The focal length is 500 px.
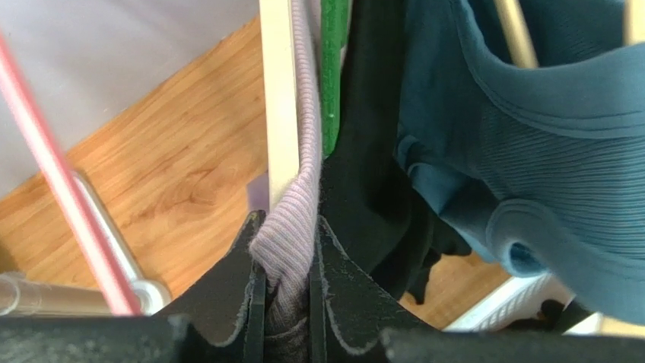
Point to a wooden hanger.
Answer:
(276, 46)

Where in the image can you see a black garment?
(371, 113)

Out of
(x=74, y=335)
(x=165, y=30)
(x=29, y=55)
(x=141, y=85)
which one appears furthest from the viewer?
(x=141, y=85)

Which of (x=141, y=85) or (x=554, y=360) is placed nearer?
(x=554, y=360)

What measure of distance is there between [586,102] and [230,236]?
18.67 inches

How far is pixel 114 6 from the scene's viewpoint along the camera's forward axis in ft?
1.547

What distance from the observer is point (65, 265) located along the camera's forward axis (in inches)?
22.43

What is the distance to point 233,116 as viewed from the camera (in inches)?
23.50

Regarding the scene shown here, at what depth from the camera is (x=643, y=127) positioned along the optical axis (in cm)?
11.7

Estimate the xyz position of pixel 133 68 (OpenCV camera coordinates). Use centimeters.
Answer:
(-22.3, -13.3, 56.3)

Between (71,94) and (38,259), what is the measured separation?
0.674 ft

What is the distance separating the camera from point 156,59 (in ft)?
1.891

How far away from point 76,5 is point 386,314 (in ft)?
1.550

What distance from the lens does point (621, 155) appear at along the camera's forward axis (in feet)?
0.407

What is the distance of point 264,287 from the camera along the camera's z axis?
0.093 metres

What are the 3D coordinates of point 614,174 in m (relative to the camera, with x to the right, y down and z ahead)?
(0.073, -0.002, 0.127)

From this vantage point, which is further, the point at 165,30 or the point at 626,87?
the point at 165,30

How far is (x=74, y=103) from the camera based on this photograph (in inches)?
21.58

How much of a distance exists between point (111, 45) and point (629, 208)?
1.683ft
